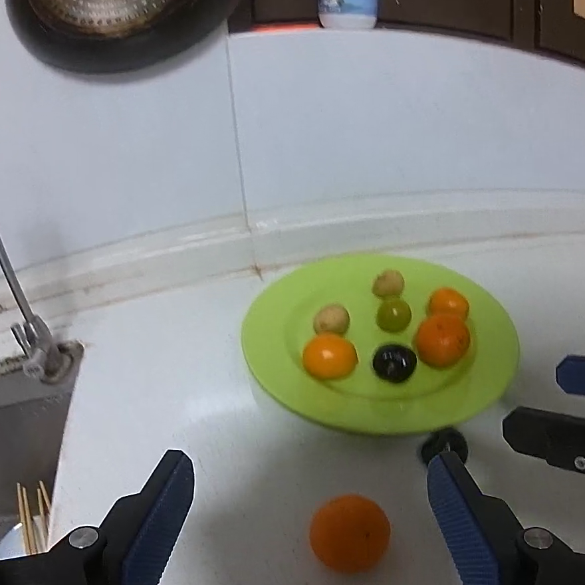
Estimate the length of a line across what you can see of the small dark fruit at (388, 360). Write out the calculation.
True size ≈ 3.0 cm
Opposite edges: (373, 355), (415, 369)
Apparent size = sqrt((415 - 373)^2 + (369 - 355)^2) = 44 px
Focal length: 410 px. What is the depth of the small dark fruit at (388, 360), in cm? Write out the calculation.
Distance from the camera = focal length * true size / apparent size = 410 * 3.0 / 44 = 28.0 cm
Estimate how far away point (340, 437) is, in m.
0.26
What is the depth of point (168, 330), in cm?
35.7
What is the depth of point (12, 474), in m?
0.24
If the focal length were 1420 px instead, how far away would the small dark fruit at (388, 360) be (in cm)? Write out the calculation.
Distance from the camera = focal length * true size / apparent size = 1420 * 3.0 / 44 = 96.8 cm
